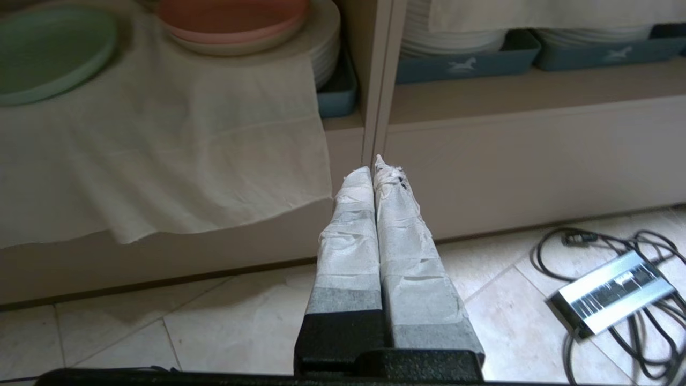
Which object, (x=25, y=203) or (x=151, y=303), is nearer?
(x=25, y=203)

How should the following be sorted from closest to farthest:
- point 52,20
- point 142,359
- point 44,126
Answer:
point 44,126 → point 52,20 → point 142,359

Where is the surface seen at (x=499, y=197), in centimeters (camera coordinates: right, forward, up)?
(29.8, 67.0, -0.4)

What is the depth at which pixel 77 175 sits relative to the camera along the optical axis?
0.415m

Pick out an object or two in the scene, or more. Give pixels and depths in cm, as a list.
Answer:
- metal box (613, 291): 72.8 cm
- divider post (378, 80): 40.5 cm

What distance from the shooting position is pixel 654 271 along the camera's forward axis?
0.758 meters

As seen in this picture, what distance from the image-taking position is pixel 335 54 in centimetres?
46.1

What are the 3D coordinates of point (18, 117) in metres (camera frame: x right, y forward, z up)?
(-0.361, 0.381, 0.086)

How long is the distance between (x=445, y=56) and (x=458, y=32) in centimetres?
3.4

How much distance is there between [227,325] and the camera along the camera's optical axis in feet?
2.291

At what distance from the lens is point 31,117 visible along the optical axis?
38.2 cm

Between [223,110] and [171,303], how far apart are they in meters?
0.501

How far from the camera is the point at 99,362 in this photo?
654 mm

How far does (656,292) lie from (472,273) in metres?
0.379

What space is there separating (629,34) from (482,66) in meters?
0.237

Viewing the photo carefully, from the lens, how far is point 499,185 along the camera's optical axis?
24.89 inches

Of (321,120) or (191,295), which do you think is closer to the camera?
(321,120)

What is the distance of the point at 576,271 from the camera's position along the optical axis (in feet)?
2.540
